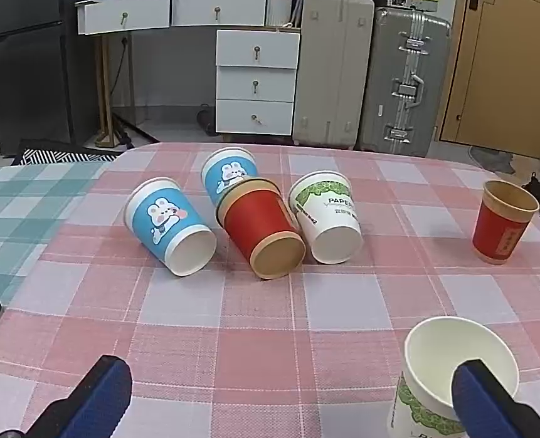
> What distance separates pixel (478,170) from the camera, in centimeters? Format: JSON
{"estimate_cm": 66.1}
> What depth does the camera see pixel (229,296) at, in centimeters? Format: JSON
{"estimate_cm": 34.9}
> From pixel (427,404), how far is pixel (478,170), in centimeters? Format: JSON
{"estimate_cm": 60.7}
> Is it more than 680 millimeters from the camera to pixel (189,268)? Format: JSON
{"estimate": false}
